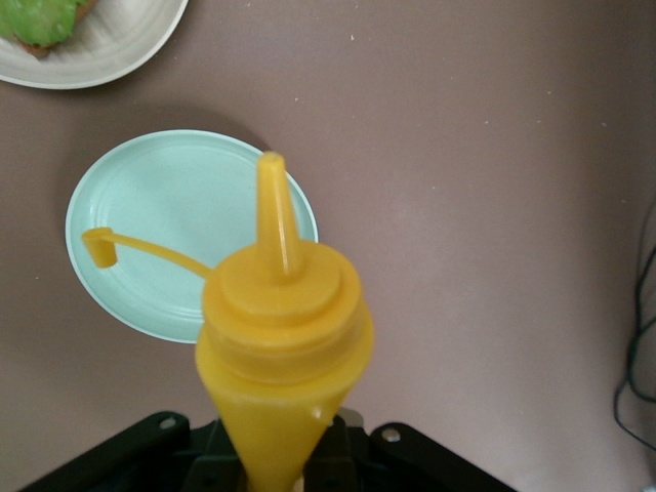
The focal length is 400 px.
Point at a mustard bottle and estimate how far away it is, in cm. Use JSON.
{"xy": [285, 343], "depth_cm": 8.5}
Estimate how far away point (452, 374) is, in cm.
50.4
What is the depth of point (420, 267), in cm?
41.4
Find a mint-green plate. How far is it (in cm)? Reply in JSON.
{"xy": [176, 189], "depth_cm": 32.2}
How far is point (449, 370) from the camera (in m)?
0.499
